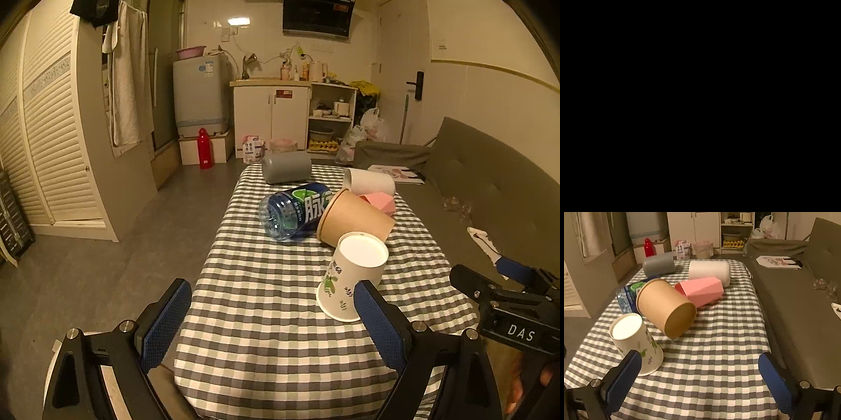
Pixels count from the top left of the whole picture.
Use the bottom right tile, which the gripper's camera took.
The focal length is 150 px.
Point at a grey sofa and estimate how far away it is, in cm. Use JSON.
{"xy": [797, 320], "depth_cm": 55.4}
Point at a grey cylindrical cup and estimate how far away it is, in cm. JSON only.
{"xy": [658, 267], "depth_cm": 45.1}
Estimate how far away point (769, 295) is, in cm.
73.4
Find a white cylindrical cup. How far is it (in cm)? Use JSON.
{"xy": [710, 270], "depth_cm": 35.7}
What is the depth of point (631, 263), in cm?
190.2
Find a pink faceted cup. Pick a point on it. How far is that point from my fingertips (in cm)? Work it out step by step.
Where the fingertips would meet: pixel (702, 350), depth ≈ 12.9 cm
Pink faceted cup: pixel (700, 291), depth ≈ 30.2 cm
Forward = object depth - fingertip depth = 30.2 - 12.9 = 17.3 cm
Right of the fingertips ≈ -0.1 cm
Down from the fingertips ≈ -7.3 cm
Total distance = √(forward² + right² + down²) = √(17.3² + (-0.1)² + (-7.3)²) = 18.8 cm
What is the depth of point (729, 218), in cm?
185.9
